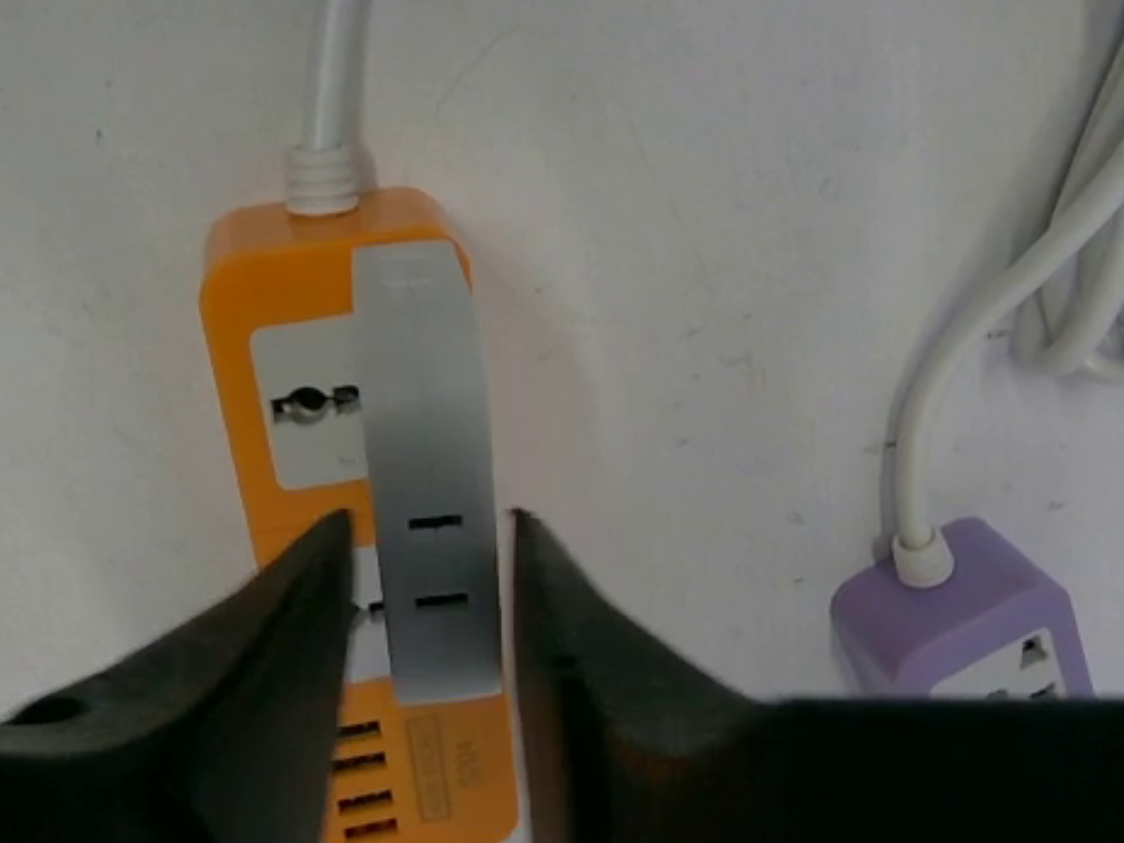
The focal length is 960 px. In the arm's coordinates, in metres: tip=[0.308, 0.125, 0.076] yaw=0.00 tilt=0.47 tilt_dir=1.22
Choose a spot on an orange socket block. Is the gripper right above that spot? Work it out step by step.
Orange socket block: at (425, 790)
Going straight down, the gripper lands at: (428, 534)
Error right in the picture ≈ 0.003 m
Error up in the picture ≈ -0.095 m
Picture right, in the arm's axes = (cos(yaw), sin(yaw)) = (cos(0.00), sin(0.00)) = (1.000, 0.000)
Picture up, in the arm's axes = (-sin(yaw), cos(yaw)) = (0.000, 1.000)
Move = error right × picture right + error up × picture up = 0.003 × (1.000, 0.000) + (-0.095) × (0.000, 1.000) = (0.003, -0.095) m
Goal = tip + move = (0.308, 0.125) + (0.003, -0.095) = (0.311, 0.030) m
Distance to move = √(0.003² + (-0.095)²) = 0.095 m
Lined up (within 0.02 m)? 0.095 ≥ 0.02, so no
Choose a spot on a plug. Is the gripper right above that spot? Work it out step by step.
Plug: at (989, 633)
Going straight down, the gripper lands at: (428, 534)
Error right in the picture ≈ 0.145 m
Error up in the picture ≈ -0.069 m
Picture right, in the arm's axes = (cos(yaw), sin(yaw)) = (cos(0.00), sin(0.00)) = (1.000, 0.000)
Picture up, in the arm's axes = (-sin(yaw), cos(yaw)) = (0.000, 1.000)
Move = error right × picture right + error up × picture up = 0.145 × (1.000, 0.000) + (-0.069) × (0.000, 1.000) = (0.145, -0.069) m
Goal = tip + move = (0.308, 0.125) + (0.145, -0.069) = (0.453, 0.056) m
Distance to move = √(0.145² + (-0.069)²) = 0.161 m
Lined up (within 0.02 m)? 0.161 ≥ 0.02, so no
